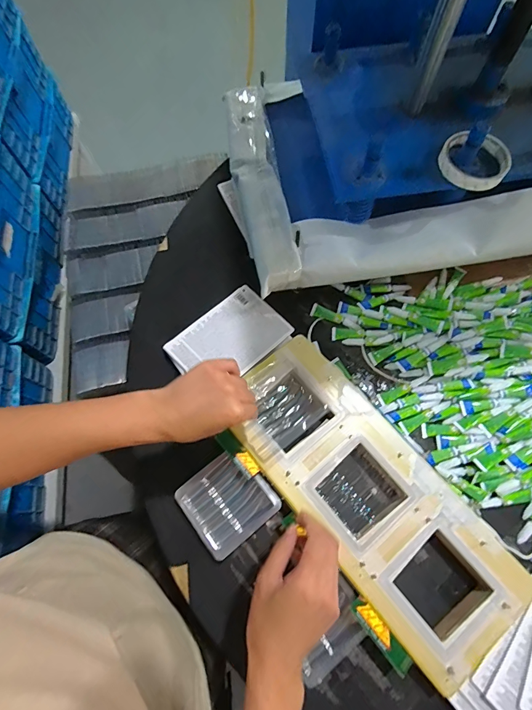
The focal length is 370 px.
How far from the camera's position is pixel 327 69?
561 mm

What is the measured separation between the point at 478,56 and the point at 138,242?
68.0 centimetres

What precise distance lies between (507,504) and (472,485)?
0.161 feet

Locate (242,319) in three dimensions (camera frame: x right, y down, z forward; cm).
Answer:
(-3.6, -5.5, 57.9)

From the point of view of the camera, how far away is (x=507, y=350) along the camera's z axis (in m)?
0.525

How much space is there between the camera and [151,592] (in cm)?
42.5

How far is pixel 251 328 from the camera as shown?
573 millimetres

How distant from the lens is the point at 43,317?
744 mm

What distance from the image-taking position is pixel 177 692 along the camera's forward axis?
348mm

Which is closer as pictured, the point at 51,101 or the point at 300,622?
the point at 300,622

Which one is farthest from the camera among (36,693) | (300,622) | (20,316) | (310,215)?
(20,316)

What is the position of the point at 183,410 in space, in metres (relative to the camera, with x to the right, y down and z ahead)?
(-0.080, 0.054, 0.359)

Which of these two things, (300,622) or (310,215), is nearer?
(300,622)

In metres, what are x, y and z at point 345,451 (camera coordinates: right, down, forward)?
(0.105, 0.128, 0.483)

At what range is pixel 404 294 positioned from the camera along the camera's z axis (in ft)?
1.950

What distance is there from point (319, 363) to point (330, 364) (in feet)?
0.053

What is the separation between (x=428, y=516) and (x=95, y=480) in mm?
824

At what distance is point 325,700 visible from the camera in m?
0.425

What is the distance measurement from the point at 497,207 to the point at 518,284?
138mm

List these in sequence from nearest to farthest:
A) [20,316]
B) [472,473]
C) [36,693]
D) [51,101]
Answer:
[36,693], [472,473], [20,316], [51,101]

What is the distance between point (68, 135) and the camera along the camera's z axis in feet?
3.119

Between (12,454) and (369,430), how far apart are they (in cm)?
39.8
